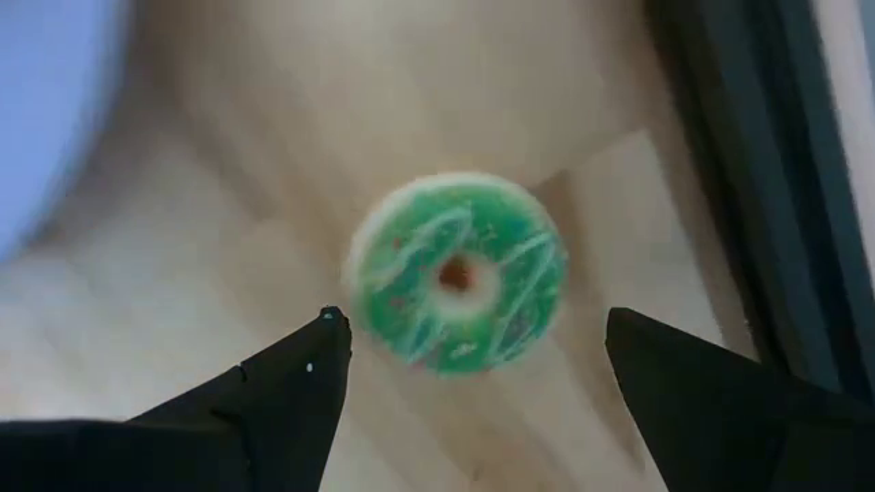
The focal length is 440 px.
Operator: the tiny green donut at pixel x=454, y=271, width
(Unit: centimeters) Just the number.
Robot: 5.4
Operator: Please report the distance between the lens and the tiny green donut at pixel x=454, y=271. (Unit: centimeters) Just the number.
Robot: 11.0
